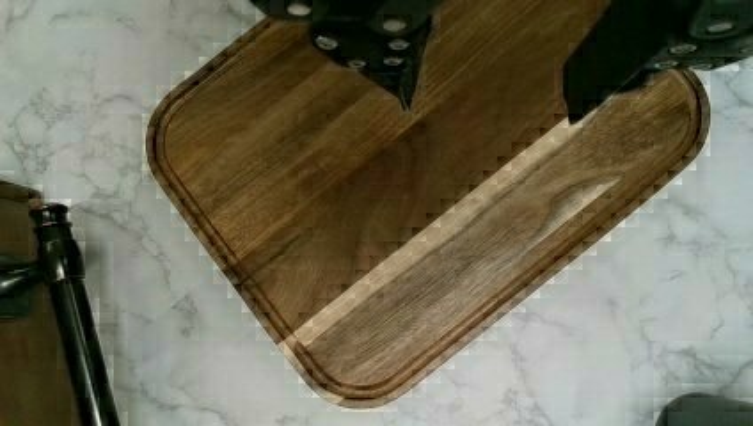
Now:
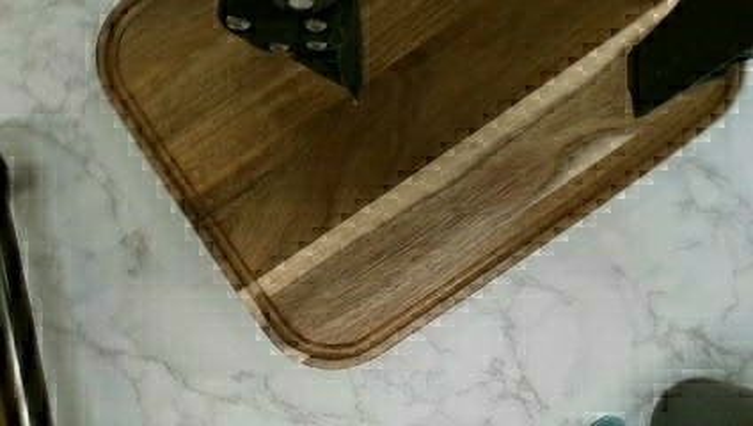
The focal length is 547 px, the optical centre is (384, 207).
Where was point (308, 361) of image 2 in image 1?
[342, 402]
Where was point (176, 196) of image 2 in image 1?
[220, 263]
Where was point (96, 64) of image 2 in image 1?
[146, 152]
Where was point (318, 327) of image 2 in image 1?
[349, 371]
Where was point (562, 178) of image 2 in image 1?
[554, 224]
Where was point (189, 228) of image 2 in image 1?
[232, 289]
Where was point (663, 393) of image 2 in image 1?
[663, 408]
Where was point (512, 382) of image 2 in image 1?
[525, 409]
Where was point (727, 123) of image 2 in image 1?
[699, 165]
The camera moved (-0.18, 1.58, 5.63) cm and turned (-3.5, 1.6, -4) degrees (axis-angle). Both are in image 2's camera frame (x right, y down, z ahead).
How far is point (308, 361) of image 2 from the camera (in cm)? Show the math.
Match in image 1: (342, 402)
Lens distortion: small
Corrected for the turn = (342, 402) rotated by (3.5, -1.6, 4) degrees = (315, 362)
Disparity in x = 315 - 308 = 7 px, too small to triangulate
Estimated depth: about 36.9 cm
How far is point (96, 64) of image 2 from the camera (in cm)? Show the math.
Match in image 1: (146, 152)
Lens distortion: small
Corrected for the turn = (146, 152) rotated by (3.5, -1.6, 4) degrees = (131, 100)
Disparity in y = 100 - 64 = 36 px
Pixels from centre = 100 - 207 = -107 px
Depth = (focal length * move down - pixels from centre * move ahead) / disparity = (547 * 1.58 - (-107) * 5.63) / 36 = (864.26 - (-602.41)) / 36 = 1466.67 / 36 = 40.7 cm
